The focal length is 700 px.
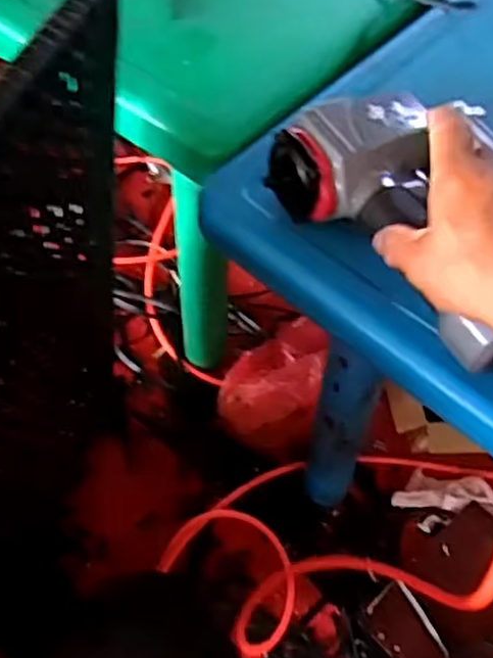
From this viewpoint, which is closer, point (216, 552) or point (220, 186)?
point (220, 186)

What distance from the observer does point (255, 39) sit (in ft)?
2.092

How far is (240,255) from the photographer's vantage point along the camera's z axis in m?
0.504

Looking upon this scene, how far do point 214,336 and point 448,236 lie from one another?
0.640m

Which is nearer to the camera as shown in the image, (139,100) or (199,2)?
(139,100)

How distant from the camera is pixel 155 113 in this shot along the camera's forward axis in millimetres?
574

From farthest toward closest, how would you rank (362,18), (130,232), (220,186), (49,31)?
(130,232), (362,18), (220,186), (49,31)

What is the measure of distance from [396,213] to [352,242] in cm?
3.3

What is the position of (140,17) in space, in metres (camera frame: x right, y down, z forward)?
(-0.093, -0.268, 0.634)

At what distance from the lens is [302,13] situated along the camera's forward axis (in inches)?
25.88

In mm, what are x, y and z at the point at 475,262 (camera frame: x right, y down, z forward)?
(107, -31, 340)

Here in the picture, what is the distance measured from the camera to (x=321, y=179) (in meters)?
0.444

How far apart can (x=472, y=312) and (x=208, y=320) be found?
0.627 meters

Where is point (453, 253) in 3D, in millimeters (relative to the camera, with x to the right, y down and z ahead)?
(100, -36, 349)

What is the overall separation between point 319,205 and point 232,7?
0.303m

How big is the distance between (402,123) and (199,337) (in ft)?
1.749

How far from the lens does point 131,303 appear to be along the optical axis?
1030mm

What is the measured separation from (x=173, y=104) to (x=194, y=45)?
0.248 ft

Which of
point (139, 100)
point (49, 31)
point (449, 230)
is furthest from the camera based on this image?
point (139, 100)

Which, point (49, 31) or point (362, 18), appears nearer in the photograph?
point (49, 31)

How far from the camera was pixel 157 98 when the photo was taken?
1.909ft

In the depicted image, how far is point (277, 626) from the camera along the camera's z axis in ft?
2.580

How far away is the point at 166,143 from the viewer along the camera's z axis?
0.571m
